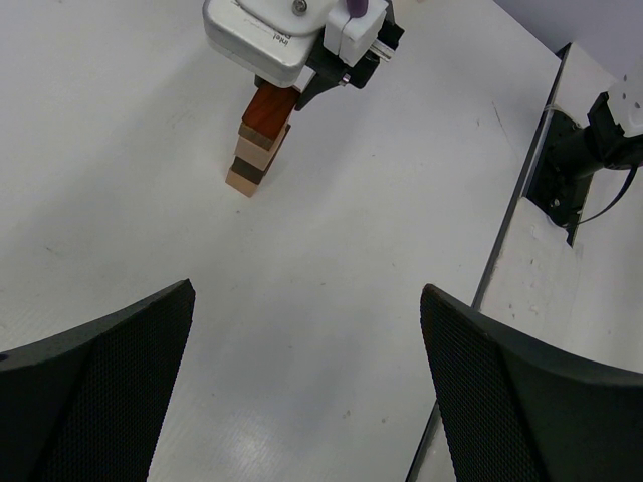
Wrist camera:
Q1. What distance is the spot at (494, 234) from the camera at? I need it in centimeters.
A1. About 51.0 cm.

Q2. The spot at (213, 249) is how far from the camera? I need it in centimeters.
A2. The depth is 37.5 cm.

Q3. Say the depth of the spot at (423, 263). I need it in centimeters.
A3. Close to 45.6 cm.

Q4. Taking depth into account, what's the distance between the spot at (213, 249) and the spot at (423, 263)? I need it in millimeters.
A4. ~236 mm

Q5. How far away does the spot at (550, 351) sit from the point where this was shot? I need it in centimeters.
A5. About 8.5 cm from the camera.

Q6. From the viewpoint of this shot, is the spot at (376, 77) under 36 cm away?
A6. nope

